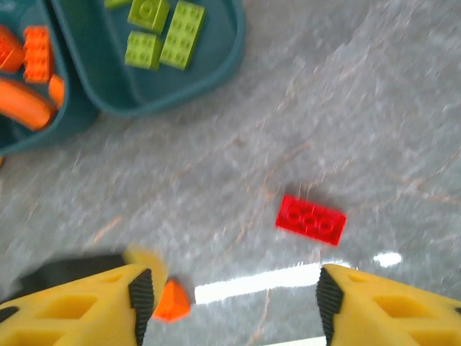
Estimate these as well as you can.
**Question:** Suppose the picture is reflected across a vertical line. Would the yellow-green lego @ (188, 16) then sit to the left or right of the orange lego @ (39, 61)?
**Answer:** left

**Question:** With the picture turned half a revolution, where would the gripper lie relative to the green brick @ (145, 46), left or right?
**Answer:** left

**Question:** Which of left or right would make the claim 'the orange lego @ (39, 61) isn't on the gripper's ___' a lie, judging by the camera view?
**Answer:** left

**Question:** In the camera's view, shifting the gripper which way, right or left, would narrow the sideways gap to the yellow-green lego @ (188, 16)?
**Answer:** left

